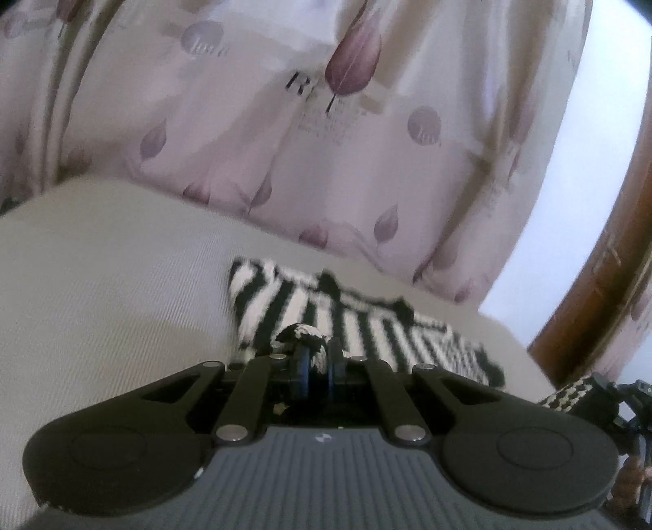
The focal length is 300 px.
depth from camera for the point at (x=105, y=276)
That's 28.3 centimeters.

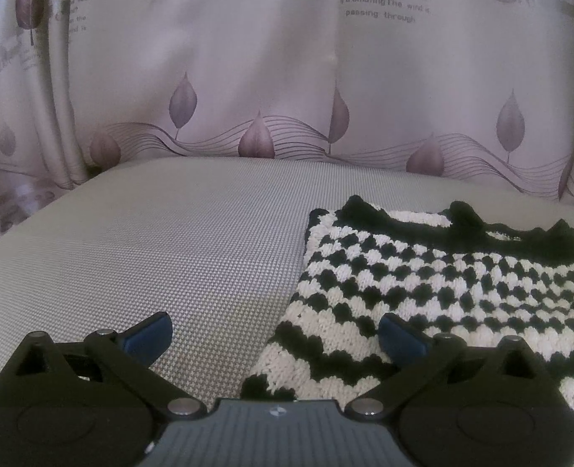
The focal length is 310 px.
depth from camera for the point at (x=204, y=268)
That's 23.2 centimeters.

